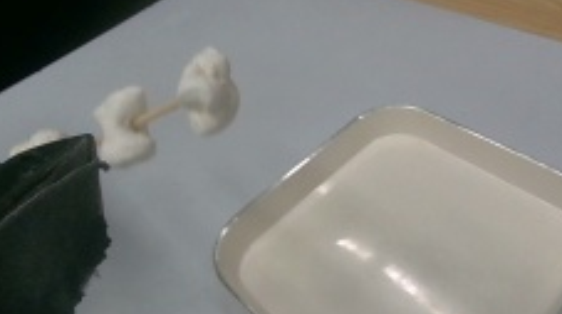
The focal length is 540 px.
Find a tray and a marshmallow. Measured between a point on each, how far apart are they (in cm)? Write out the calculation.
Tray: at (412, 255), depth: about 26.4 cm
Marshmallow: at (209, 95), depth: about 16.3 cm
Gap across the image: about 10.9 cm
Depth gap = 26.4 - 16.3 = 10.1 cm
Total distance = sqrt(gap across the image^2 + depth gap^2) = sqrt(10.9^2 + 10.1^2) = 14.9 cm
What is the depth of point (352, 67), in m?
0.391
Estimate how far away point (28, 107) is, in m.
0.451
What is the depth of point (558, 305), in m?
0.217
